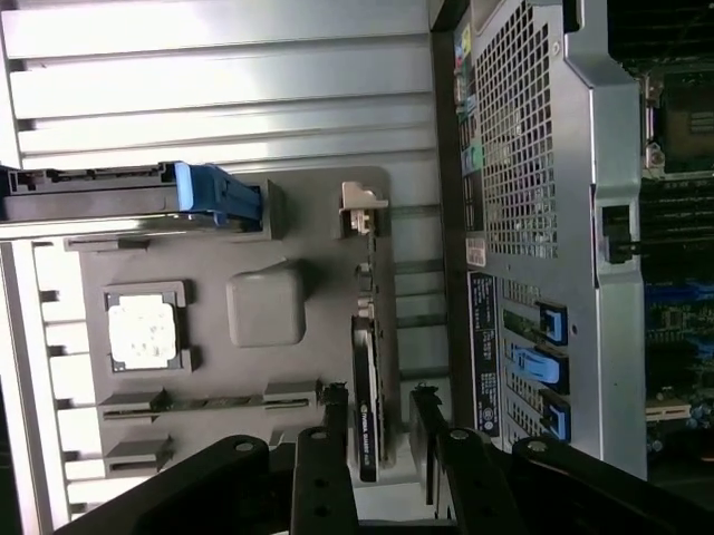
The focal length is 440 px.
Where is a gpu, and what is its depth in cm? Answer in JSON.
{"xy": [369, 369], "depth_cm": 23.9}
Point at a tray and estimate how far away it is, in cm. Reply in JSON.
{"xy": [318, 223], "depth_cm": 30.5}
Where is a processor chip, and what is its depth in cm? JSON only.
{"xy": [142, 332], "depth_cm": 29.3}
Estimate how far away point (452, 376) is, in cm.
31.0
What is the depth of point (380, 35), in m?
0.298
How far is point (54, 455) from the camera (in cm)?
31.8
